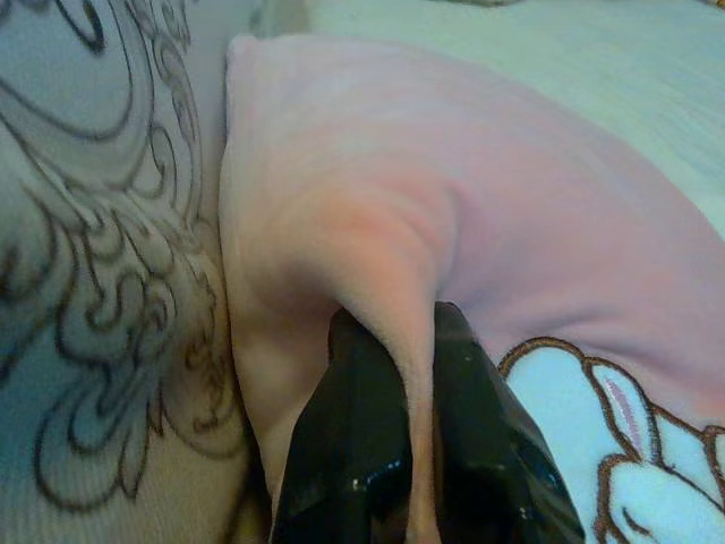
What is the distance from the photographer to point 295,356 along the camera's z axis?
4.09 inches

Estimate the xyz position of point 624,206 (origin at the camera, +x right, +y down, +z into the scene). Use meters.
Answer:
(0.080, -0.020, 0.142)

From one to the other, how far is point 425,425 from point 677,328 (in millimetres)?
93

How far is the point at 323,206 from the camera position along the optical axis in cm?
9.8

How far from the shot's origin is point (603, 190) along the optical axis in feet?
0.462

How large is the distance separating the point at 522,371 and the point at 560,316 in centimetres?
1.8

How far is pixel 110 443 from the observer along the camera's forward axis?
8.4 cm

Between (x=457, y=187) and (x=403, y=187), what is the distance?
0.017 m

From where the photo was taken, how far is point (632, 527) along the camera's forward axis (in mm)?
95

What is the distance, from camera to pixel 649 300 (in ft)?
0.410

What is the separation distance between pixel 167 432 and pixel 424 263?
0.068 meters

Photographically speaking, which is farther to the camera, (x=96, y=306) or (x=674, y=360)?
(x=674, y=360)

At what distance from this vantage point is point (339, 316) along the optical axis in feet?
0.253

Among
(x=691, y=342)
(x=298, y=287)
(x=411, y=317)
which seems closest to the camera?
(x=411, y=317)

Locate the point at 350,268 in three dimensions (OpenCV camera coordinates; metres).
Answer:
(-0.003, 0.000, 0.075)

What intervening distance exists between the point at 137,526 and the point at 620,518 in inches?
3.83

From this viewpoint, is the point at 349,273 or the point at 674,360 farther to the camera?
the point at 674,360

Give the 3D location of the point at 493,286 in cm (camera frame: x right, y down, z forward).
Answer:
(3.1, 0.4, 11.1)

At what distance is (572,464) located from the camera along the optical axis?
0.101 m

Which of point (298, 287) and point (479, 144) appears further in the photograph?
point (479, 144)

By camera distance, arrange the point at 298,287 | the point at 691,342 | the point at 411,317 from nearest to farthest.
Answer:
the point at 411,317 < the point at 298,287 < the point at 691,342

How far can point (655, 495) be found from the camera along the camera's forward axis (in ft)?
0.328

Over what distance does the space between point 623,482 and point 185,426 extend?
0.325 feet
